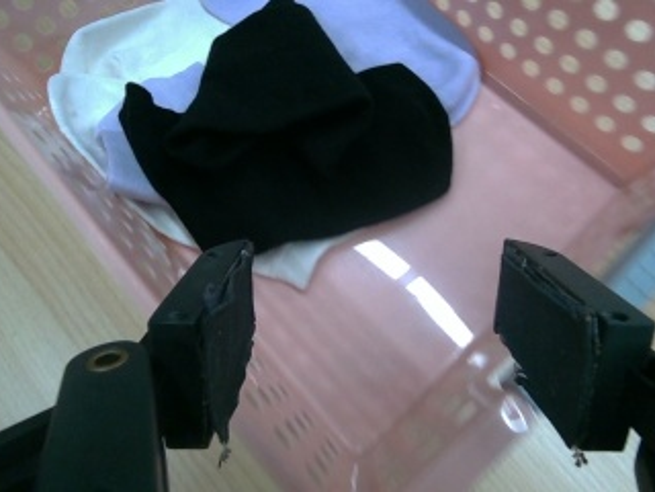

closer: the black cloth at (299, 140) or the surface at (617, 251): The surface at (617, 251)
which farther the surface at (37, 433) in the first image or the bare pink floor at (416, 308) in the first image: The bare pink floor at (416, 308) in the first image
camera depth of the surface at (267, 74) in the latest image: 208 mm
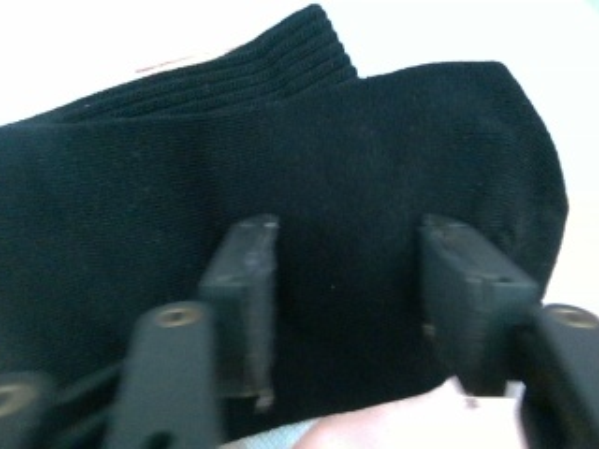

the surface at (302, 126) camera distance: 90 mm
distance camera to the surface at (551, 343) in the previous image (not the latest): 79 mm
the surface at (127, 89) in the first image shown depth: 203 mm
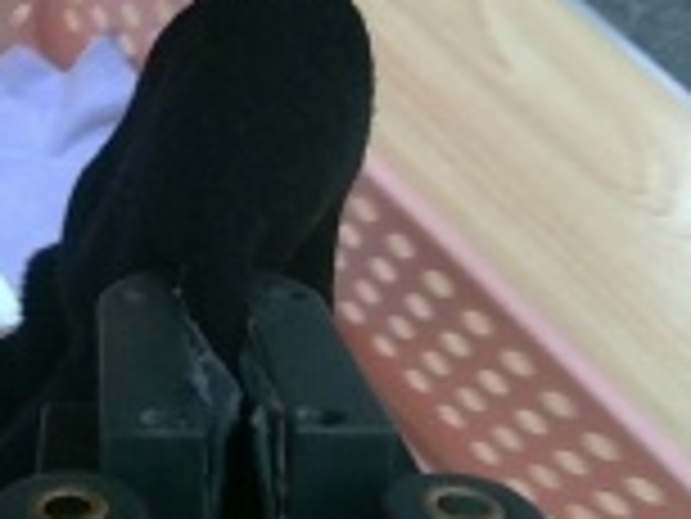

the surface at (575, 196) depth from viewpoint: 401 mm
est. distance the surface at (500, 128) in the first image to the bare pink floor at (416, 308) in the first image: 107 mm
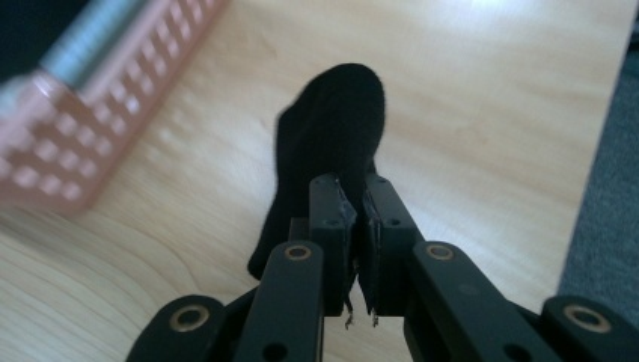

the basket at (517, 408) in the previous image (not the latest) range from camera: 295 mm
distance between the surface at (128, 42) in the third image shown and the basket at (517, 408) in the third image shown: 173 mm
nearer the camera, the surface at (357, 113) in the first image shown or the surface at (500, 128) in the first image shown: The surface at (357, 113) in the first image shown
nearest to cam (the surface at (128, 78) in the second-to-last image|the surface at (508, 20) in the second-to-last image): The surface at (128, 78) in the second-to-last image
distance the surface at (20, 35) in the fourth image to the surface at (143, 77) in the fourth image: 101 mm
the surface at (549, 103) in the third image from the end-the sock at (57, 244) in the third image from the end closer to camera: The sock at (57, 244) in the third image from the end
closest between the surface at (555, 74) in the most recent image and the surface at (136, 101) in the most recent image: The surface at (136, 101) in the most recent image
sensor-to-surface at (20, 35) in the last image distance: 215 mm
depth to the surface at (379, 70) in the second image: 112 mm
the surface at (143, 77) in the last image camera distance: 194 mm
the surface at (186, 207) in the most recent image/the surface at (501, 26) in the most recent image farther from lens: The surface at (501, 26) in the most recent image
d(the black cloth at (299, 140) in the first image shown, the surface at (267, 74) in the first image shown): 36 mm
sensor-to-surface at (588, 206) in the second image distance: 113 mm
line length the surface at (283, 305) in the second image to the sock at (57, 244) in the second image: 49 mm
